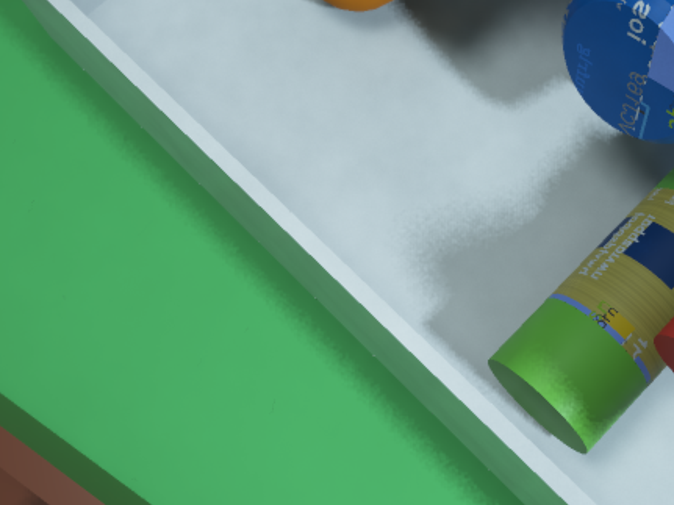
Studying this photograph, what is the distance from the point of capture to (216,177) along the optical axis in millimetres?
403

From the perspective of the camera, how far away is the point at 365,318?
0.363m

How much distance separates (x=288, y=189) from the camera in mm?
485

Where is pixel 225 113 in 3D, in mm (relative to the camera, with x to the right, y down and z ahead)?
(-62, -78, 504)

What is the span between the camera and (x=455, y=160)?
479 millimetres

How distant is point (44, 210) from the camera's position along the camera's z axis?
1.646 ft

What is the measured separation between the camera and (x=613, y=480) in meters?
0.418

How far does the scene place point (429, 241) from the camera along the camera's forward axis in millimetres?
466

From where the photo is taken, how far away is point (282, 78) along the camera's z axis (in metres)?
0.507

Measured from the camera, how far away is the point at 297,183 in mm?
485
